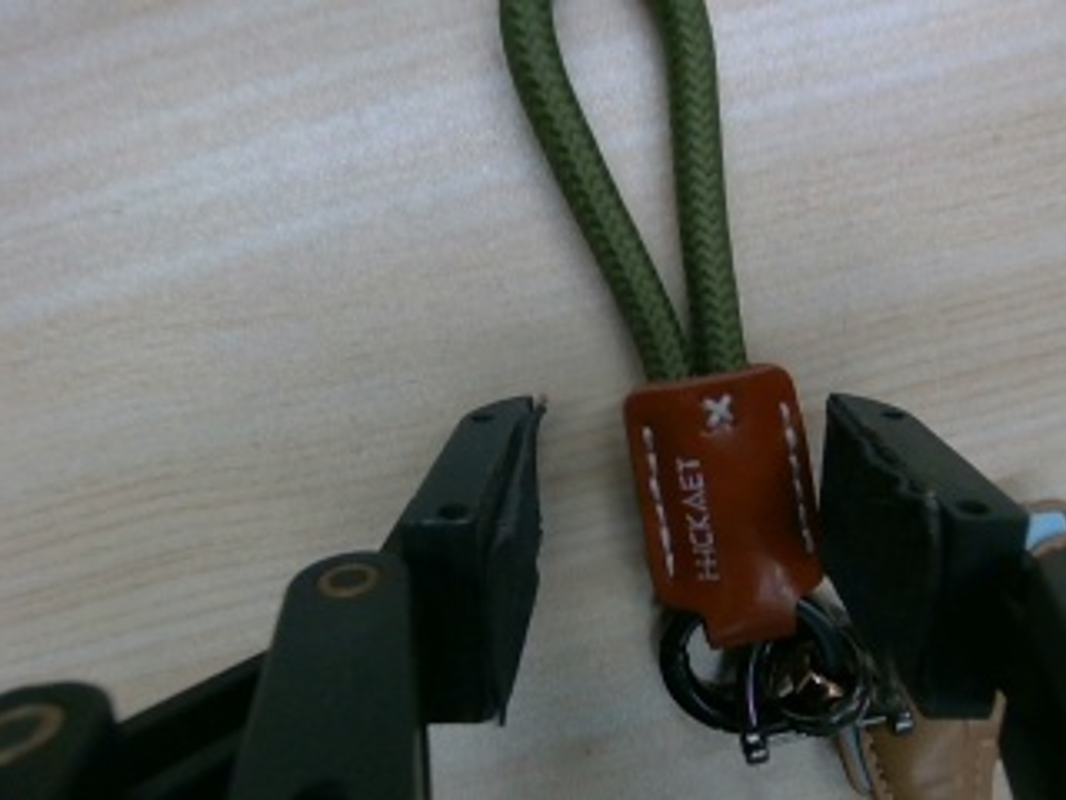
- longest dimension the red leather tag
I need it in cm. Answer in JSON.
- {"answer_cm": 3.8}
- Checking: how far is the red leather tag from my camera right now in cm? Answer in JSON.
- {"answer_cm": 10.0}
